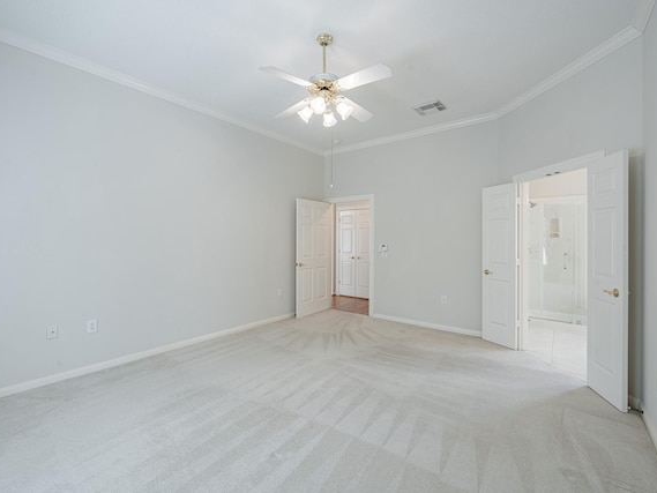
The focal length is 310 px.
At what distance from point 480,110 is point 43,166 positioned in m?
4.99

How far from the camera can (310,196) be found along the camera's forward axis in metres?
5.85

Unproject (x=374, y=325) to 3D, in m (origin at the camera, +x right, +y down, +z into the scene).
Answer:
(0.74, 1.26, 4.99)

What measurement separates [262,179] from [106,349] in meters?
3.03

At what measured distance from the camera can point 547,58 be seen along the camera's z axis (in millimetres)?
3000

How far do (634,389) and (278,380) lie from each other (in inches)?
118

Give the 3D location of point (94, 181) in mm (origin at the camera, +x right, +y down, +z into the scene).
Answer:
(-2379, -656, 3083)

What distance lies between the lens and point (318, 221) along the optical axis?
5.86m

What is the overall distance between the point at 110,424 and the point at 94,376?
102cm

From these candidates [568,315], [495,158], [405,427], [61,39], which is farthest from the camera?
[568,315]

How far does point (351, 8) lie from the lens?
2309 mm

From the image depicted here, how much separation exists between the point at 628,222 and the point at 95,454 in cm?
426

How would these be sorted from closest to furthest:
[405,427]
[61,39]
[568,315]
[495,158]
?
[405,427], [61,39], [495,158], [568,315]

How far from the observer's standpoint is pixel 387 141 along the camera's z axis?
528 cm

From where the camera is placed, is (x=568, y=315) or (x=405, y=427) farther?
(x=568, y=315)

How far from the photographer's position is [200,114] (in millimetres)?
4019

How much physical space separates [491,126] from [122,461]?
5.24m

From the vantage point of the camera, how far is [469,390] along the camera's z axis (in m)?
2.81

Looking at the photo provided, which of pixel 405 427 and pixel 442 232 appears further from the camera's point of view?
pixel 442 232

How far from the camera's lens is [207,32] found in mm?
2574

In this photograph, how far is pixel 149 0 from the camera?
2.22 meters

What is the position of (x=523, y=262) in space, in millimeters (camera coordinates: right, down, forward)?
(2452, 203, 3942)

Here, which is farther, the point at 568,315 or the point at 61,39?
the point at 568,315
